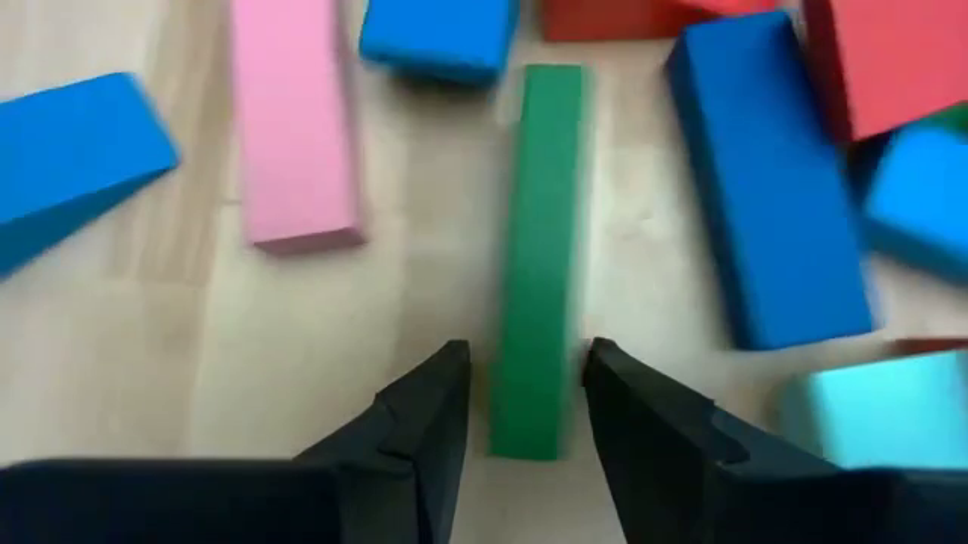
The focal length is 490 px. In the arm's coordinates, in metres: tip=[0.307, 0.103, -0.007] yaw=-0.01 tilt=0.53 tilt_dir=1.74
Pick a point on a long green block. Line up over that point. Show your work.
Long green block: pixel (539, 259)
Spot straight below the gripper: (532, 357)
Gap right in the image ≈ 0.002 m
Gap up in the image ≈ 0.020 m
Image right, in the arm's axes = (cos(yaw), sin(yaw)) = (cos(-0.01), sin(-0.01)) = (1.000, -0.010)
Image up, in the arm's axes = (-sin(yaw), cos(yaw)) = (0.010, 1.000)
Move = gap right * image right + gap up * image up = 0.002 * (1.000, -0.010) + 0.020 * (0.010, 1.000) = (0.002, 0.020) m
New position = tip + move = (0.307, 0.103) + (0.002, 0.020) = (0.309, 0.123) m
Length of the move = sqrt(0.002^2 + 0.020^2) = 0.02010 m
Already lined up (within 0.02 m)? 0.02010 >= 0.02, so no
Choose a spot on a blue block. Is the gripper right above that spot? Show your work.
Blue block: pixel (764, 191)
Spot straight below the gripper: (532, 357)
Gap right in the image ≈ 0.048 m
Gap up in the image ≈ 0.034 m
Image right, in the arm's axes = (cos(yaw), sin(yaw)) = (cos(-0.01), sin(-0.01)) = (1.000, -0.010)
Image up, in the arm's axes = (-sin(yaw), cos(yaw)) = (0.010, 1.000)
Move = gap right * image right + gap up * image up = 0.048 * (1.000, -0.010) + 0.034 * (0.010, 1.000) = (0.048, 0.034) m
New position = tip + move = (0.307, 0.103) + (0.048, 0.034) = (0.355, 0.137) m
Length of the move = sqrt(0.048^2 + 0.034^2) = 0.059 m
Lined up (within 0.02 m)? 0.059 >= 0.02, so no
